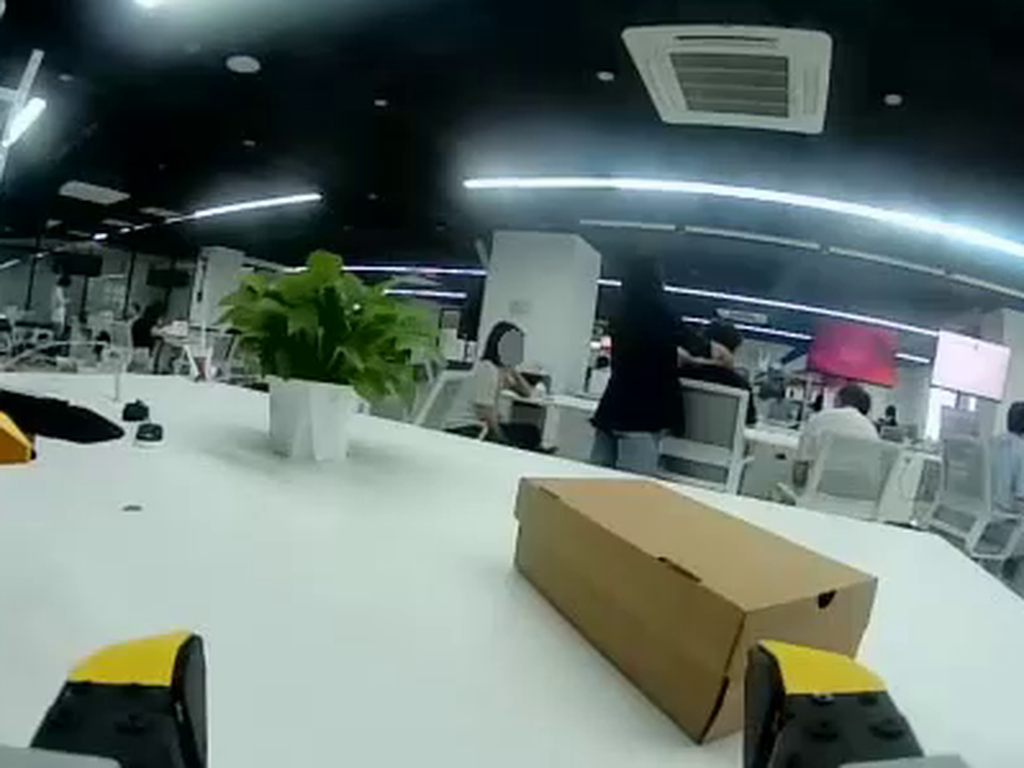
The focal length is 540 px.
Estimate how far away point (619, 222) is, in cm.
468.9
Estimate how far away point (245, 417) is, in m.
1.159
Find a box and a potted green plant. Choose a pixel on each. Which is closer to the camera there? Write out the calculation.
Box: pixel (663, 579), depth: about 30.7 cm
Potted green plant: pixel (332, 340), depth: about 80.9 cm
Compare the depths: 30.7 < 80.9
Closer: box
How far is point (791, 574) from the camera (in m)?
0.293
